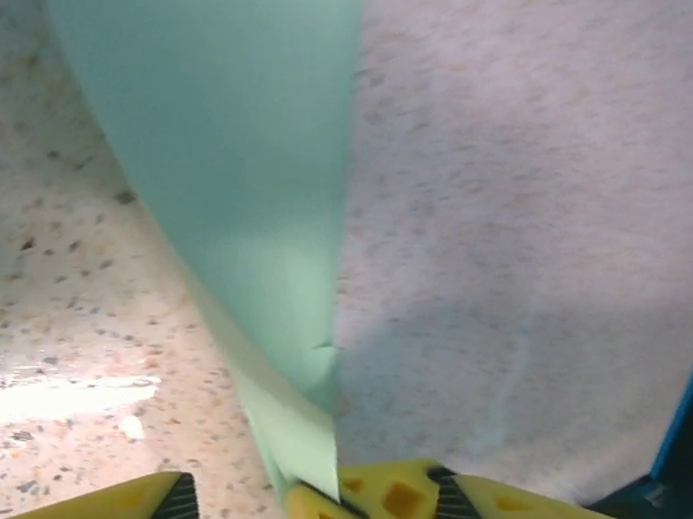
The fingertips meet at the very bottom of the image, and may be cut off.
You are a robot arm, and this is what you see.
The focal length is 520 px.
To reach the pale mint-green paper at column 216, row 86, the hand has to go left.
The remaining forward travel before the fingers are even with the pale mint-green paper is 6.6cm.
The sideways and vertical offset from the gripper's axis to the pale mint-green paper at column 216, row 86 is 2.5cm to the left and 6.3cm up.
